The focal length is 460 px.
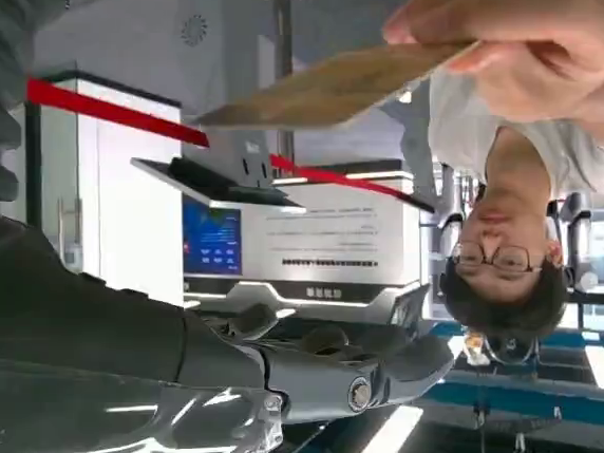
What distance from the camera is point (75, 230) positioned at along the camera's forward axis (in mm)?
3106

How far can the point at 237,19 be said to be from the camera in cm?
137.6

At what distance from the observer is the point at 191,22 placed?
1384 millimetres

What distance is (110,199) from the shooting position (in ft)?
10.807

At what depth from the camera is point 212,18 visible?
53.29 inches

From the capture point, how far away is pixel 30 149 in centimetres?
332.2

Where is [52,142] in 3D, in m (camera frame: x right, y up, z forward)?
(-1.707, 0.581, 3.206)

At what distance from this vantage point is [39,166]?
3275 millimetres

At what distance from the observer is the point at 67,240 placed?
123.77 inches

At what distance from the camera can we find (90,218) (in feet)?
10.285
